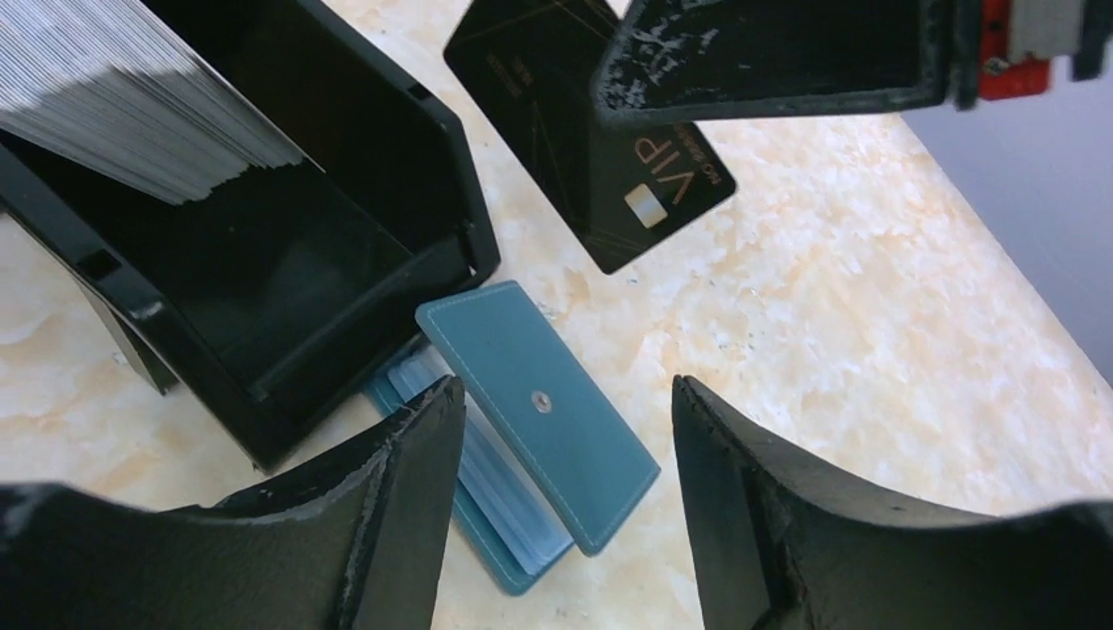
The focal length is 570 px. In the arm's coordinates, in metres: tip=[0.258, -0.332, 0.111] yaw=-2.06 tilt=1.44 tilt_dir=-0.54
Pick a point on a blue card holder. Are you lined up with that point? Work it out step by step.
Blue card holder: at (545, 440)
Where the gripper would land if lowered vertically: (506, 448)
Offset right in the image ≈ 0.015 m
Offset up in the image ≈ 0.006 m
Image right, in the arm's axes = (cos(yaw), sin(yaw)) = (cos(-2.06), sin(-2.06)) = (-0.470, -0.883)
Image up, in the arm's axes = (-sin(yaw), cos(yaw)) = (0.883, -0.470)
Move = offset right × image right + offset up × image up = 0.015 × (-0.470, -0.883) + 0.006 × (0.883, -0.470) = (-0.002, -0.016) m
Goal = tip + move = (0.258, -0.332) + (-0.002, -0.016) = (0.256, -0.348) m
Distance to move = √((-0.002)² + (-0.016)²) = 0.016 m
Lined up (within 0.02 m)? 0.016 < 0.02, so yes
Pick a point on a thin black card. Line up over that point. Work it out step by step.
Thin black card: at (591, 131)
Where the gripper would land if lowered vertically: (506, 448)
Offset right in the image ≈ -0.006 m (as if seen from straight overhead; perspective puts the point's pixel right of the landing spot)
Offset up in the image ≈ 0.062 m
Image right, in the arm's axes = (cos(yaw), sin(yaw)) = (cos(-2.06), sin(-2.06)) = (-0.470, -0.883)
Image up, in the arm's axes = (-sin(yaw), cos(yaw)) = (0.883, -0.470)
Move = offset right × image right + offset up × image up = -0.006 × (-0.470, -0.883) + 0.062 × (0.883, -0.470) = (0.058, -0.024) m
Goal = tip + move = (0.258, -0.332) + (0.058, -0.024) = (0.316, -0.356) m
Distance to move = √(0.058² + (-0.024)²) = 0.063 m
Lined up before the move (within 0.02 m)? 0.063 ≥ 0.02, so no
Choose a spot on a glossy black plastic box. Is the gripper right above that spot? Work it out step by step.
Glossy black plastic box: at (435, 146)
Where the gripper would land if lowered vertically: (506, 448)
Offset right in the image ≈ -0.041 m
Offset up in the image ≈ 0.099 m
Image right, in the arm's axes = (cos(yaw), sin(yaw)) = (cos(-2.06), sin(-2.06)) = (-0.470, -0.883)
Image up, in the arm's axes = (-sin(yaw), cos(yaw)) = (0.883, -0.470)
Move = offset right × image right + offset up × image up = -0.041 × (-0.470, -0.883) + 0.099 × (0.883, -0.470) = (0.107, -0.010) m
Goal = tip + move = (0.258, -0.332) + (0.107, -0.010) = (0.365, -0.342) m
Distance to move = √(0.107² + (-0.010)²) = 0.107 m
Lined up (within 0.02 m)? 0.107 ≥ 0.02, so no
